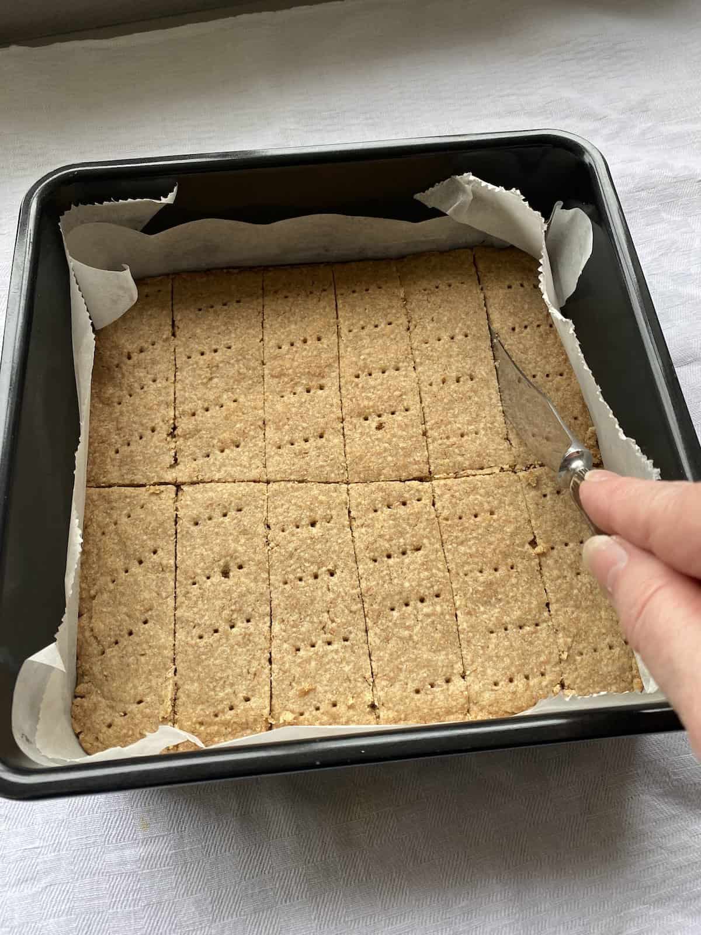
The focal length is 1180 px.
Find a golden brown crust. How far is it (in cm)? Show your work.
Position in the image: (292, 505)
Endpoints: (87, 551), (592, 439)
Span in the image = √((592 - 87)² + (551 - 439)²) = 517 px
Real span ≈ 19.5 cm
Depth = focal length × real span / span in the image = 1180 × 19.5 / 517 = 44.5 cm
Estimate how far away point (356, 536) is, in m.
0.441
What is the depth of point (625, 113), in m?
0.553
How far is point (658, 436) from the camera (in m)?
0.415
